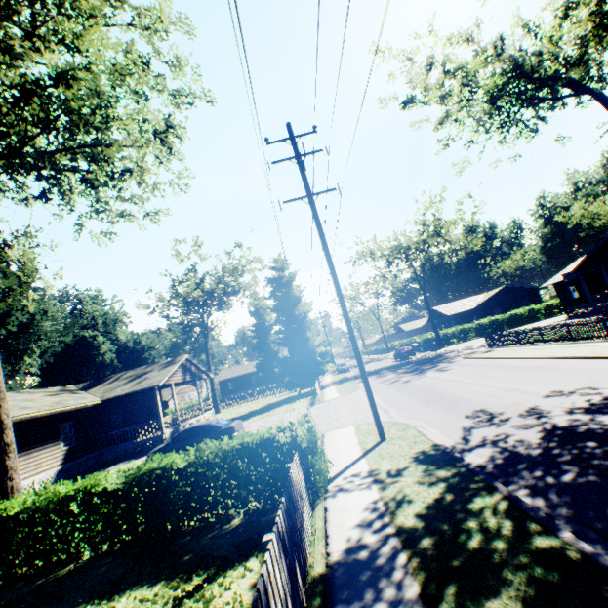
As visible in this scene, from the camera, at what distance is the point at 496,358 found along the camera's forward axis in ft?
68.8

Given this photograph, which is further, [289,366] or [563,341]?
[289,366]

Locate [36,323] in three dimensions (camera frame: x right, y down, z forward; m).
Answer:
(-23.48, 1.75, 27.44)

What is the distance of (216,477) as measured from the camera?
714 centimetres

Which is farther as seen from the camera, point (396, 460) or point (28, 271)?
point (28, 271)

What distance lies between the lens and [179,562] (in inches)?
242

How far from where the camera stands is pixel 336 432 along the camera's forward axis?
1258cm

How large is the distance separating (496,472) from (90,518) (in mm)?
8957

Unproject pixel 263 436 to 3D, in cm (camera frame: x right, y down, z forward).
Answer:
(-96, 311, 728)

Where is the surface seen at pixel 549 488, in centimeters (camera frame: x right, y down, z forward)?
(415, 312, 524)

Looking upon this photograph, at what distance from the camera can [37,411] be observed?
1730cm

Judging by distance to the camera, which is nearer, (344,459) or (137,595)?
(137,595)

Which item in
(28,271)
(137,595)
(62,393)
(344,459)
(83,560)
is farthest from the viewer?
(62,393)

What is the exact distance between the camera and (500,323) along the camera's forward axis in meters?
46.4

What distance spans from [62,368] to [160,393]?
3084cm

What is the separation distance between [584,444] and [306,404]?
19.6m

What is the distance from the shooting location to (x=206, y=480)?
23.6 feet

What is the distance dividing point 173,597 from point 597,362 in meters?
16.2

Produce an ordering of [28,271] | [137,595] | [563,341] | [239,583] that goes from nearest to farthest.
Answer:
[239,583]
[137,595]
[28,271]
[563,341]

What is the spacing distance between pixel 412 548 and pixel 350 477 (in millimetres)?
3301

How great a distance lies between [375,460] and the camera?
8.40 meters

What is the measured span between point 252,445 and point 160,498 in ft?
7.65

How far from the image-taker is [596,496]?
186 inches
